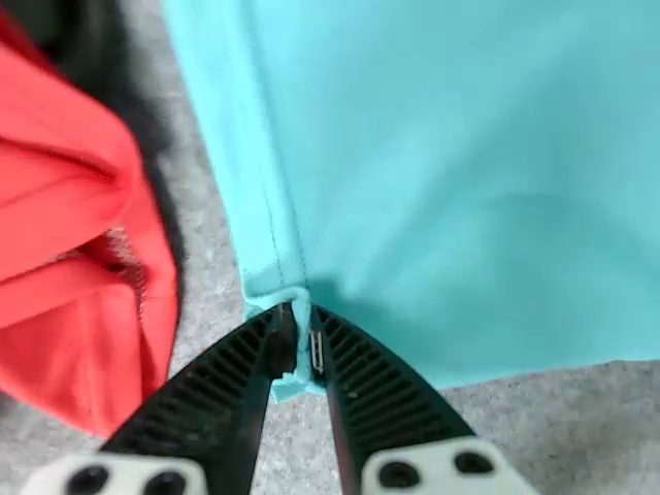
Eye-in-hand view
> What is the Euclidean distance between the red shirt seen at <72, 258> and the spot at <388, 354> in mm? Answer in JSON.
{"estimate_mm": 86}
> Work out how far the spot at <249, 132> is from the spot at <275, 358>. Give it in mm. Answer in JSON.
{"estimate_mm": 59}
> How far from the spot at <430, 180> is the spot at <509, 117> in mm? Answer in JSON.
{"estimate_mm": 27}
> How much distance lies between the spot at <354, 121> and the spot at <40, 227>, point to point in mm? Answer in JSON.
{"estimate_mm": 85}
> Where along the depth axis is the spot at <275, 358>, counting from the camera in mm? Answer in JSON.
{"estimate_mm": 115}
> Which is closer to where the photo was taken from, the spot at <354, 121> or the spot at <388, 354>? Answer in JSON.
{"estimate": "spot at <388, 354>"}
